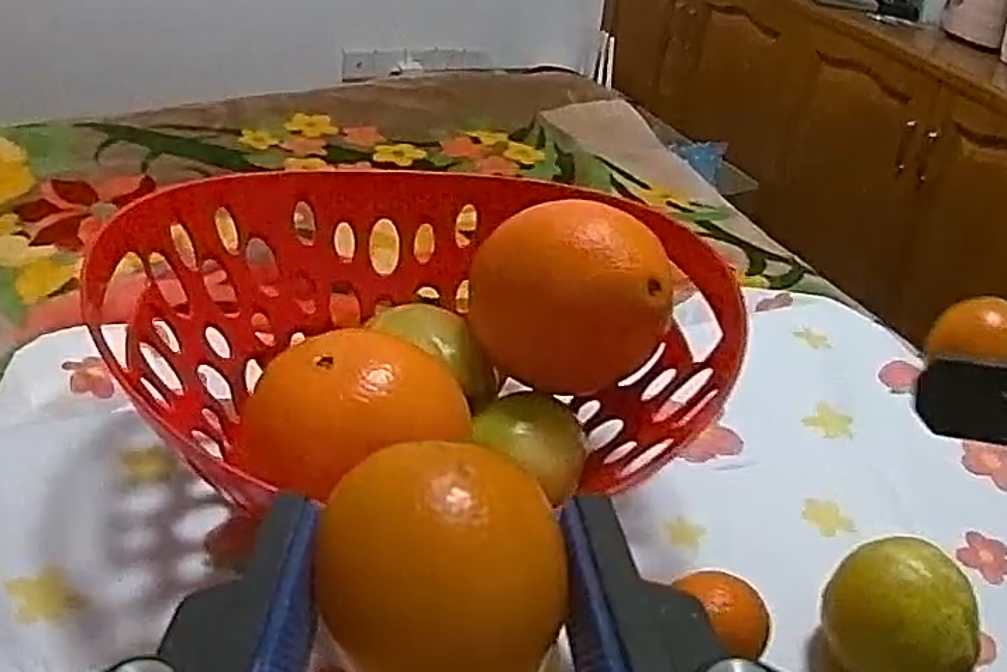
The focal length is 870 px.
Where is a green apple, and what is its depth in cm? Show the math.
Location: (528, 427)
Edges: (493, 401), (581, 473)
Apparent size = √((581 − 493)² + (473 − 401)²) = 114 px
True size ≈ 4.4 cm
Depth = focal length × true size ÷ apparent size = 870 × 4.4 ÷ 114 = 33.6 cm
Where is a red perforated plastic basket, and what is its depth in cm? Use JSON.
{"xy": [192, 306], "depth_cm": 36.0}
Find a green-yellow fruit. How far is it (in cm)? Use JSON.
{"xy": [896, 605], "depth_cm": 26.1}
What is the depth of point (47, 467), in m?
0.34
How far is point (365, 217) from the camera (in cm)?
42.0
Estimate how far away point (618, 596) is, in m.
0.09
